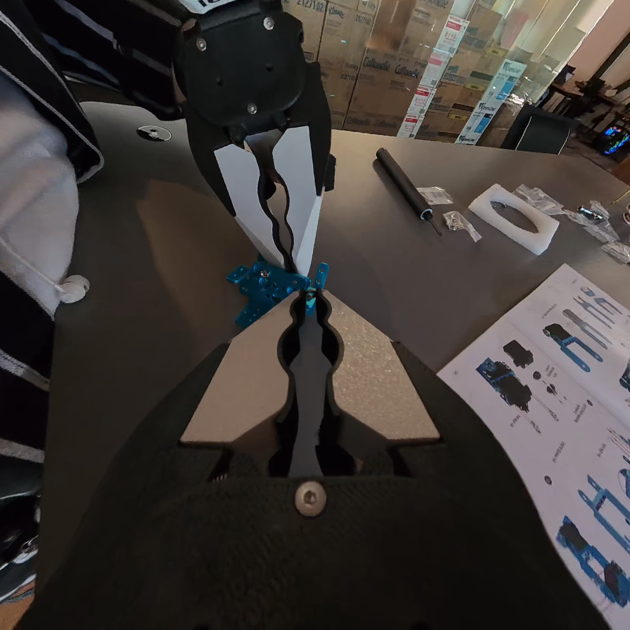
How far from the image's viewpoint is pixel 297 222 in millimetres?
175

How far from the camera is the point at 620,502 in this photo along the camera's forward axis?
18.3cm

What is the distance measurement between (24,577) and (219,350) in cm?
28.7

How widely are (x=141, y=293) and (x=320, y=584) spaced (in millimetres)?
198

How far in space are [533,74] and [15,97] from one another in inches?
181.38

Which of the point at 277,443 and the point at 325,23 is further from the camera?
the point at 325,23

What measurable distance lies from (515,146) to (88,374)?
2.380 m

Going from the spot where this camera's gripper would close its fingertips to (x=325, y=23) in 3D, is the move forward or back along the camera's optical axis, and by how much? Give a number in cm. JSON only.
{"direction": "forward", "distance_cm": 177.8}

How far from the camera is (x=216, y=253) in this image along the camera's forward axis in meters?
0.223

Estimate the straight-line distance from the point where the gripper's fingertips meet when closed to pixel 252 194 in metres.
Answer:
0.078

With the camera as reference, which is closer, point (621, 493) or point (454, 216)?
point (621, 493)

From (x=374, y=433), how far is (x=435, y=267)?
26.5cm

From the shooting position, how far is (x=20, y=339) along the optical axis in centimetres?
13.8

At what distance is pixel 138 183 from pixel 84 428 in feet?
0.716

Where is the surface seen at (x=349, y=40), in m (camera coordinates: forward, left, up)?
(2.066, -0.273, 2.142)

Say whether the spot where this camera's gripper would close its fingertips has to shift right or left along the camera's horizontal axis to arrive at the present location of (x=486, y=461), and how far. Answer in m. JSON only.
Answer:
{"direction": "right", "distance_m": 0.040}

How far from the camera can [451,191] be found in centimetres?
41.5

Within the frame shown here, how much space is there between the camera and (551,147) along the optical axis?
5.637ft

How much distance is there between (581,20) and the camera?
268.0 cm

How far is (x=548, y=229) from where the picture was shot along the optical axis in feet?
1.286

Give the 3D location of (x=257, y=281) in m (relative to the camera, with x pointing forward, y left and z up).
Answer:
(0.184, 0.040, 0.024)

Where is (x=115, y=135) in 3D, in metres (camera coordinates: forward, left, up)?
(0.281, 0.212, 0.192)

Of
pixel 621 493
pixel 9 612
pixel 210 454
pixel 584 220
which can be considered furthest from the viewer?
pixel 9 612

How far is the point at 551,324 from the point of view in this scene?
265 millimetres

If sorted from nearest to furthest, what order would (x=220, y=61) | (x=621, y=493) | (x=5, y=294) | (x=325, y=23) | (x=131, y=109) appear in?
(x=5, y=294), (x=220, y=61), (x=621, y=493), (x=131, y=109), (x=325, y=23)

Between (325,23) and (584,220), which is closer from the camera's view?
(584,220)

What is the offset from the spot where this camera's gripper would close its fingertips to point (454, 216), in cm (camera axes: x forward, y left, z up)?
(19.2, -18.4, 11.5)
